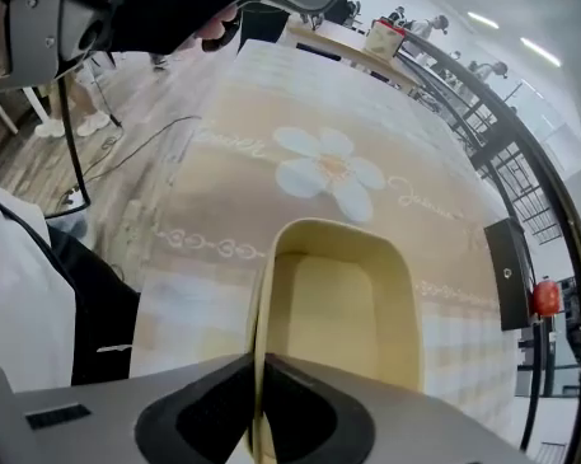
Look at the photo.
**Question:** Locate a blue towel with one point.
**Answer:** No blue towel in this image

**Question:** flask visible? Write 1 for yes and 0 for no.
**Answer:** 0

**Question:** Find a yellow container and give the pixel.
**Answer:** [342, 305]

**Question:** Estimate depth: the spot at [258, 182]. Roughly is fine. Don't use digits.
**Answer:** Two hundred twenty-one millimetres

